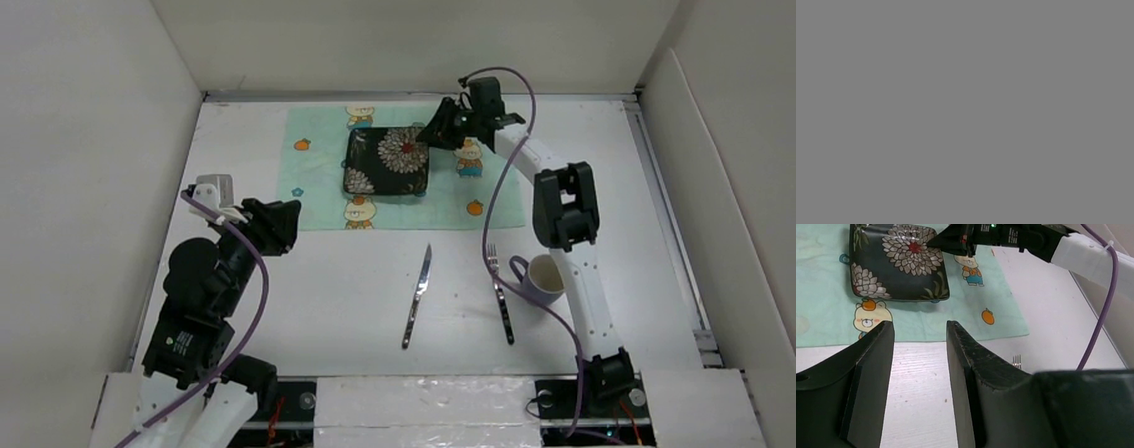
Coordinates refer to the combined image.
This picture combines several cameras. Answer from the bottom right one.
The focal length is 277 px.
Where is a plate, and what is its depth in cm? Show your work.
Location: (895, 260)
Opposite edges: (849, 257), (944, 263)
Size in the image = √((944 − 849)² + (263 − 257)²) = 95 px
Physical size ≈ 19.8 cm
Distance from the camera = focal length × physical size / size in the image = 277 × 19.8 / 95 = 57.7 cm
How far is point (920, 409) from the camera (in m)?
0.433
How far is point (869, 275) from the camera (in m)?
0.522
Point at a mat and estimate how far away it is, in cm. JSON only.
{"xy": [800, 284], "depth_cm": 46.3}
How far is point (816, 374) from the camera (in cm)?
7.6
